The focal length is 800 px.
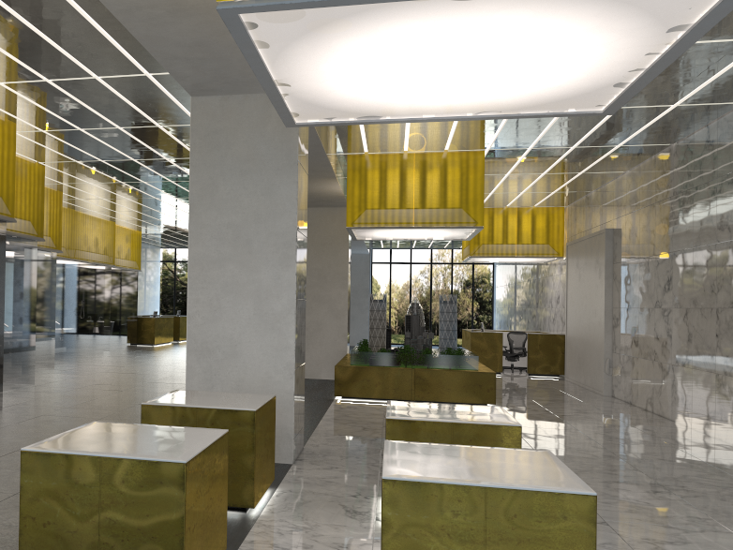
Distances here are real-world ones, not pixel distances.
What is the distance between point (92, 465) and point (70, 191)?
21.4 m

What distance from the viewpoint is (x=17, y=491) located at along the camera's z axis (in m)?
8.69

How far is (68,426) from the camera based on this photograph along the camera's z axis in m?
13.5

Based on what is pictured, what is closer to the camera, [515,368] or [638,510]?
[638,510]

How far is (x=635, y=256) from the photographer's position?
21.9m

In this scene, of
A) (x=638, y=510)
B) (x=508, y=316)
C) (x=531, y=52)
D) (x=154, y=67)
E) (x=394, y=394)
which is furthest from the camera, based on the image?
(x=508, y=316)

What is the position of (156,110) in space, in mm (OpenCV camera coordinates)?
(-3871, -3114, 14624)

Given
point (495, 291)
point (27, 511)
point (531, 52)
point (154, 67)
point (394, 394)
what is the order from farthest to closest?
point (495, 291) > point (394, 394) > point (154, 67) > point (531, 52) > point (27, 511)

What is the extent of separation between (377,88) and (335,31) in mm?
1548

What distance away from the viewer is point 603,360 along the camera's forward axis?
2402 cm

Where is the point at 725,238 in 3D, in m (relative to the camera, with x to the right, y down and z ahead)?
(6.23, -0.64, 16.39)

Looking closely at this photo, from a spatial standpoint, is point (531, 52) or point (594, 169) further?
point (594, 169)

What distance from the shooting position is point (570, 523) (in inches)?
213

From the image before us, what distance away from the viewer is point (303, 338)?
12.6 meters

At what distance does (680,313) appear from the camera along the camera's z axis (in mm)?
18690

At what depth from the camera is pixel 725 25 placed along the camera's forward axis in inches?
452

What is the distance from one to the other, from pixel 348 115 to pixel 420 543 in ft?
14.1

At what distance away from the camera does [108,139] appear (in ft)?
56.0

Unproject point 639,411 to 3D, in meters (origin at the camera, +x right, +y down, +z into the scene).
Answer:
(6.07, 3.17, 20.48)

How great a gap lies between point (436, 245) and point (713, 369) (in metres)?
31.3

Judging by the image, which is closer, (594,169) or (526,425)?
(526,425)

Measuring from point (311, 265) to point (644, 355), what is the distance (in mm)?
9422

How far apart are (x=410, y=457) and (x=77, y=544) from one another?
255cm
